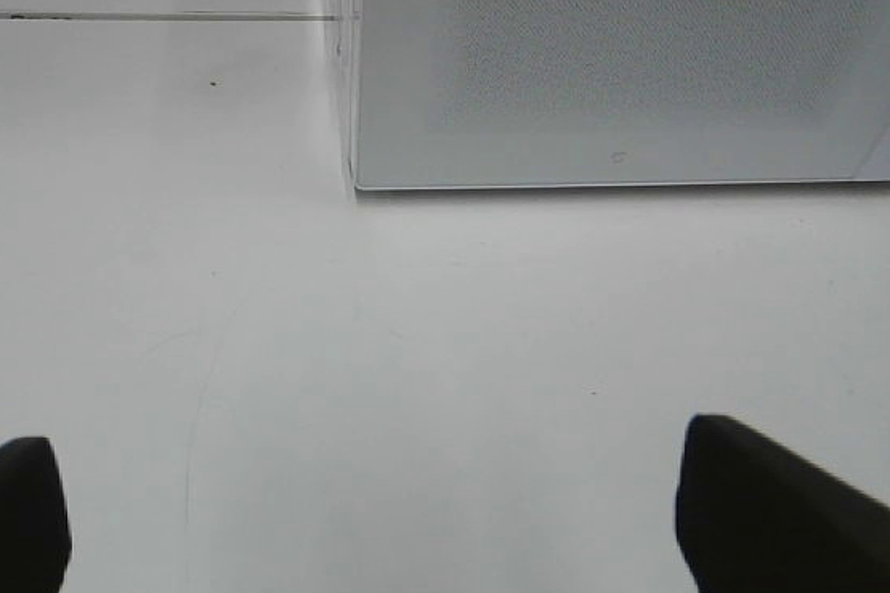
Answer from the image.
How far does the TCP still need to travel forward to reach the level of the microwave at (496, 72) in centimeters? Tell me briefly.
39.9 cm in the pointing direction.

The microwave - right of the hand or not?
yep

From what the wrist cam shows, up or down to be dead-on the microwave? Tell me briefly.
Up from the camera's view.

